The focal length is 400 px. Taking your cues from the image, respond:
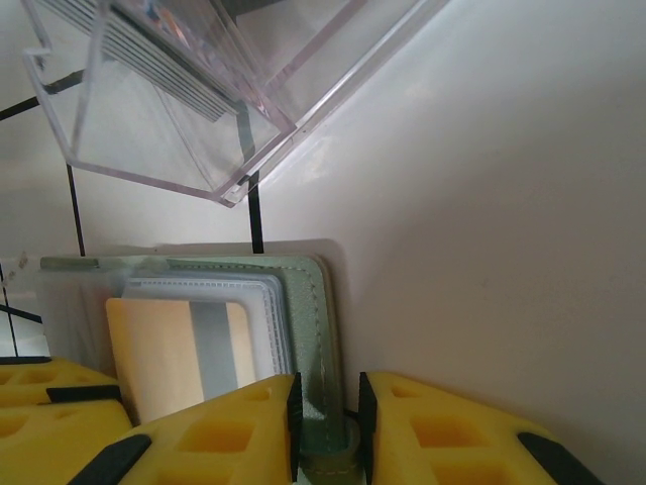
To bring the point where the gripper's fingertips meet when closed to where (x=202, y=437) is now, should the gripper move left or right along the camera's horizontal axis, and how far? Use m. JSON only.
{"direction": "left", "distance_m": 0.023}

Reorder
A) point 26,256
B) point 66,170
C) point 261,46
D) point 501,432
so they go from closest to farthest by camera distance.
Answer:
point 501,432
point 261,46
point 66,170
point 26,256

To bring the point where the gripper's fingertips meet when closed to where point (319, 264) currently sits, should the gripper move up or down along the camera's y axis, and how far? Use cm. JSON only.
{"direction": "up", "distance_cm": 3.0}

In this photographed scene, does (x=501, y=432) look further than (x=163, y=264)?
No

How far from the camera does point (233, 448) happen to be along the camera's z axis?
71mm

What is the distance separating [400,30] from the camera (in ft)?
0.24

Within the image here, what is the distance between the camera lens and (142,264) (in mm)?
129

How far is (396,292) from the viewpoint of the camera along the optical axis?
0.278 ft

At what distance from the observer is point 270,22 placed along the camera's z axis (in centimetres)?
9.0

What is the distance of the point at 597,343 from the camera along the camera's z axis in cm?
6.6

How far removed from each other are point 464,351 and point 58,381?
4.89 inches

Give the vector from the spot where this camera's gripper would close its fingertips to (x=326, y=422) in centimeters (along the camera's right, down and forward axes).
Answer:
(-0.1, 0.7, 0.1)

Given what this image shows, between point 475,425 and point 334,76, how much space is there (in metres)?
0.07

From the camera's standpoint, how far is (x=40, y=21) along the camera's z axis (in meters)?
0.15

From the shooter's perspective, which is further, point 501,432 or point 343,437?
point 343,437

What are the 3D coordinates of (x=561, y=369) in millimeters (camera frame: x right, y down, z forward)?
(42, 21, 69)

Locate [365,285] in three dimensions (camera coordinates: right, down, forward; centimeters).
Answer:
(1.0, 0.9, 8.9)

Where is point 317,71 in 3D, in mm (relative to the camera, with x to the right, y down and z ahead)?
(-1, -36, 81)

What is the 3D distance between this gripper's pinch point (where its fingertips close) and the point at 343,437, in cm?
1.1

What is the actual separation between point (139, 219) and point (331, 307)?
80mm

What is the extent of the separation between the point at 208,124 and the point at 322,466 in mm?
91

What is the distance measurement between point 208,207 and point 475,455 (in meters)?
0.09

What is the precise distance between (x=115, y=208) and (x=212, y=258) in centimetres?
5.7

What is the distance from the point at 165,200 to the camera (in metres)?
0.12

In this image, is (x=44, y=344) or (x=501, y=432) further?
(x=44, y=344)

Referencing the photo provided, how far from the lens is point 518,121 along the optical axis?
6.7 centimetres

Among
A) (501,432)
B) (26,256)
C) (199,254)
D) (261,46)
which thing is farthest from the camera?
(26,256)
